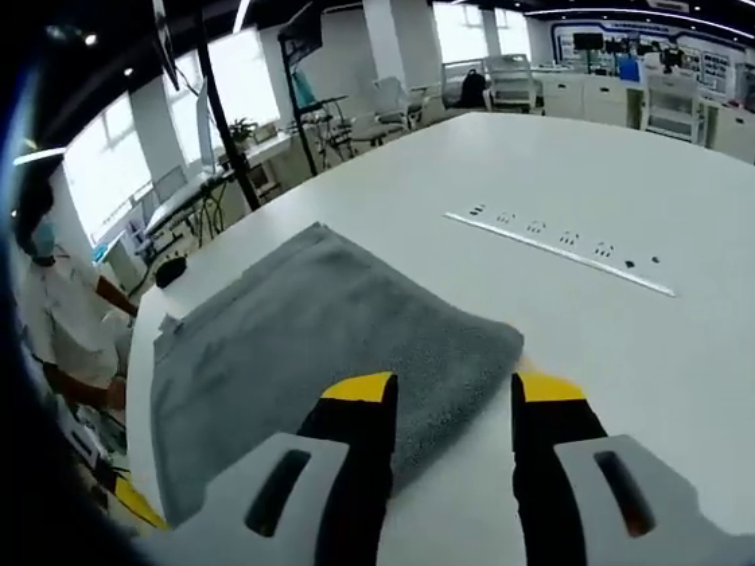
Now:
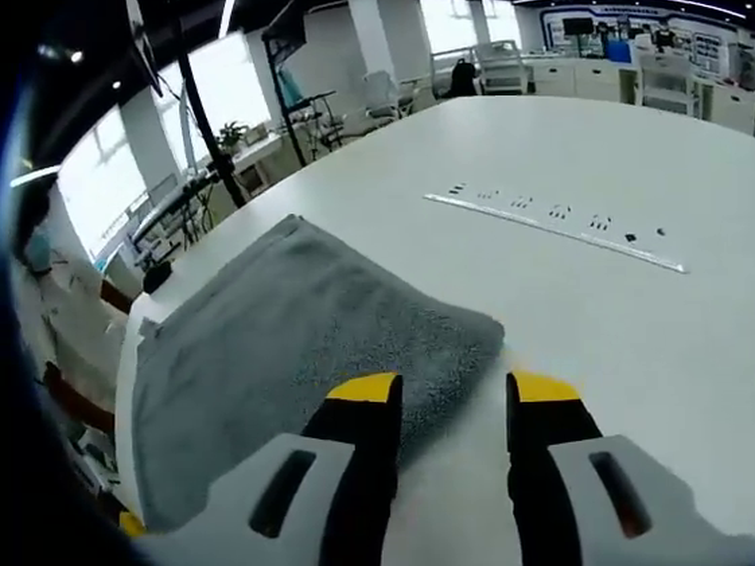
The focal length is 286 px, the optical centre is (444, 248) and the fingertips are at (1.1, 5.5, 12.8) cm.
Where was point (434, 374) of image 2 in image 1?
[466, 376]
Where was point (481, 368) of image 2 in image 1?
[502, 374]
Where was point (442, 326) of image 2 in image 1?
[472, 334]
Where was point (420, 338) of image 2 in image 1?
[453, 344]
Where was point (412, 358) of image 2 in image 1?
[447, 361]
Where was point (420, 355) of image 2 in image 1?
[454, 359]
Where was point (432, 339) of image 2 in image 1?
[464, 345]
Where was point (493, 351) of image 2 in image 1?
[513, 359]
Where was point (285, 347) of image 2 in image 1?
[322, 350]
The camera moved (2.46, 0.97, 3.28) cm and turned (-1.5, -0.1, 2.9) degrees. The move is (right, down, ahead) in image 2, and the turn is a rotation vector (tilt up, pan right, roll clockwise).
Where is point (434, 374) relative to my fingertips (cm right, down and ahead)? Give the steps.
Same point in image 1: (466, 376)
Lens distortion: too large to triangulate
Depth ≈ 14.9 cm
Right of the camera ≈ -0.6 cm
Down from the camera ≈ 7.1 cm
From the fingertips = (right, down, depth) - fingertips = (-0.6, 7.1, 14.9) - (1.1, 5.5, 12.8) = (-1.7, 1.6, 2.1) cm
Between the fingers? no
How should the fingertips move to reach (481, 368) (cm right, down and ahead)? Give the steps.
Same point in image 1: (502, 374)
Lens distortion: too large to triangulate
Depth ≈ 15.1 cm
Right of the camera ≈ 2.1 cm
Down from the camera ≈ 6.8 cm
From the fingertips = (right, down, depth) - fingertips = (2.1, 6.8, 15.1) - (1.1, 5.5, 12.8) = (1.0, 1.3, 2.3) cm
Between the fingers? no
